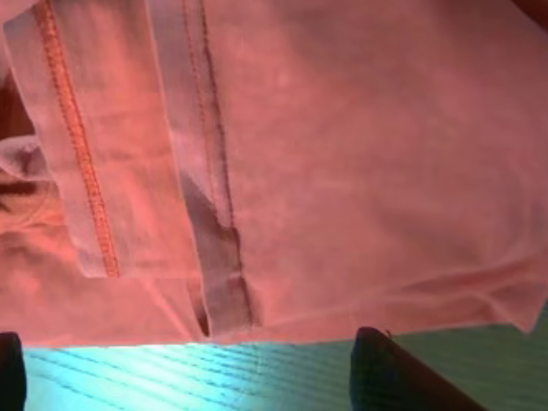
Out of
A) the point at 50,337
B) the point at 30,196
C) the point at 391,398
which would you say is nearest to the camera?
the point at 391,398

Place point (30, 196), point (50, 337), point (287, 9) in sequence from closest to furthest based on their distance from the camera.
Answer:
point (287, 9), point (30, 196), point (50, 337)

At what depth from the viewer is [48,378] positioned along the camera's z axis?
0.277 meters

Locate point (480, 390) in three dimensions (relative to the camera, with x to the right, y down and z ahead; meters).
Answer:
(0.094, 0.086, 0.274)

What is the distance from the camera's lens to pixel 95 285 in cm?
24.9

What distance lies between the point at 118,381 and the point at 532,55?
0.766ft

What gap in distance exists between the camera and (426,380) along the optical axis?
79 millimetres

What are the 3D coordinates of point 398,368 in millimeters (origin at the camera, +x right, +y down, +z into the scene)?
(17, 23, 82)

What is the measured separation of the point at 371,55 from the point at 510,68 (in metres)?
0.041

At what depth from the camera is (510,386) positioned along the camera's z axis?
10.75 inches

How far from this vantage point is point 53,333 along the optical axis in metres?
0.253

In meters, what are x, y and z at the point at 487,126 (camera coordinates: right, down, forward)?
(0.062, -0.023, 0.169)

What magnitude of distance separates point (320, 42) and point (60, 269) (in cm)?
16.6

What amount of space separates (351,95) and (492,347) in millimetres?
163

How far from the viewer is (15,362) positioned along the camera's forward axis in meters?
0.087

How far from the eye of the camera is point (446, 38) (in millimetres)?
159

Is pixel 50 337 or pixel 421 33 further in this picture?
pixel 50 337

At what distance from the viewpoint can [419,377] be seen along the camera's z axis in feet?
0.262

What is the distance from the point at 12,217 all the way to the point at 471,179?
17.4 cm

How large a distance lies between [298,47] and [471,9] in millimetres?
51

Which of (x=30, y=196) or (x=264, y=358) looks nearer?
(x=30, y=196)

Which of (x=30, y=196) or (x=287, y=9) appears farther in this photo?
(x=30, y=196)

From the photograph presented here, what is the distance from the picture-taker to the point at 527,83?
0.168m
